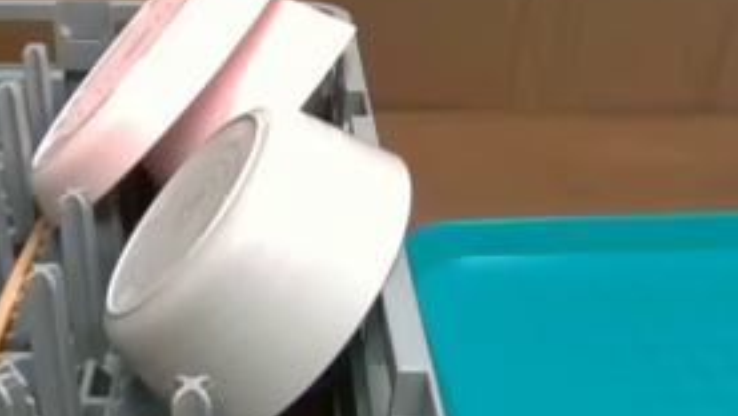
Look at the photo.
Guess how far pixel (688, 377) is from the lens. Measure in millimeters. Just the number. 380
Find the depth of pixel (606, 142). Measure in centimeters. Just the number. 59.4
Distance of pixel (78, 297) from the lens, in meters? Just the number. 0.336
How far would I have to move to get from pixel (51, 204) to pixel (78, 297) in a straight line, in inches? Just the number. 1.8
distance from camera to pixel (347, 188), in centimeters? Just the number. 25.6
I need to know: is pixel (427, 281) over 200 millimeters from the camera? yep
